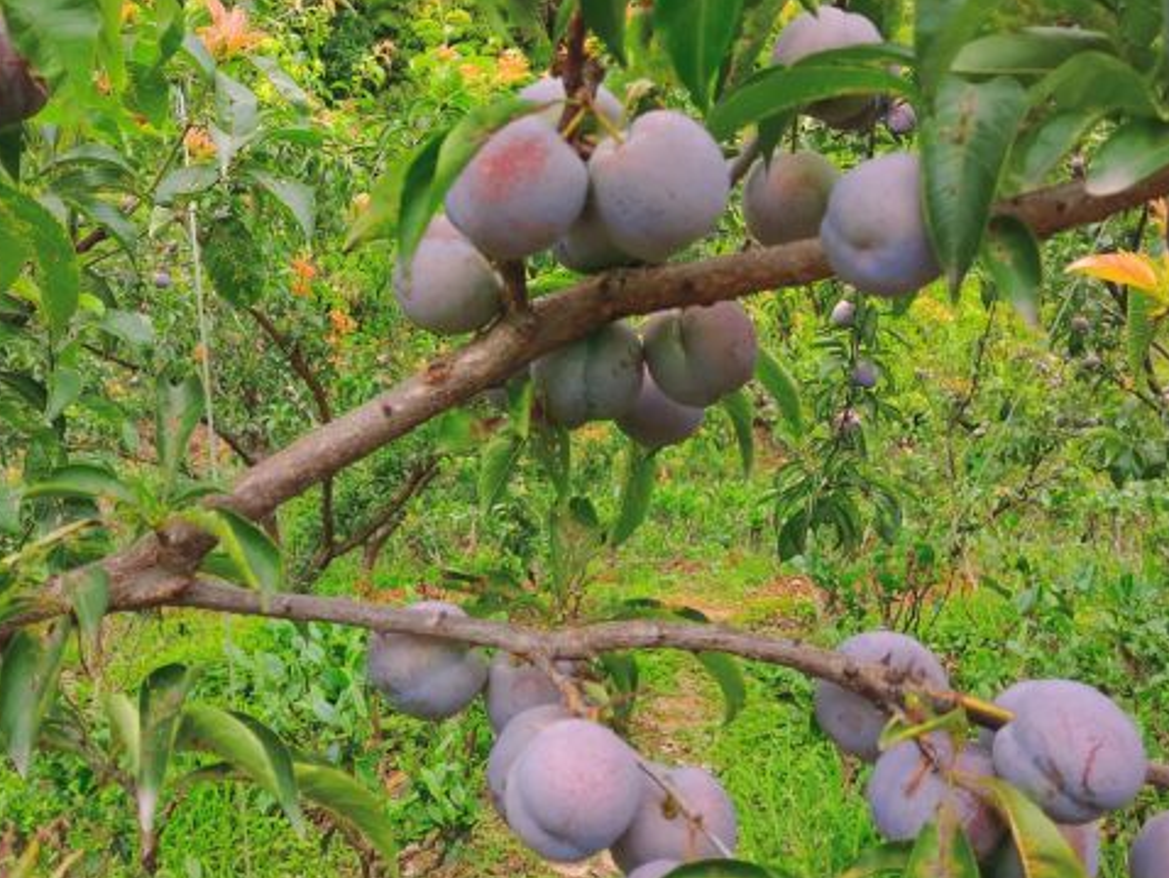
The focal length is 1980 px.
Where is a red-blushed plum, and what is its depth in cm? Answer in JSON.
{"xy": [1069, 749], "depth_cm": 62.4}
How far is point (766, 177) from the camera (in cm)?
70.0
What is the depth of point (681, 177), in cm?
63.0
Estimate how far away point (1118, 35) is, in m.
0.618
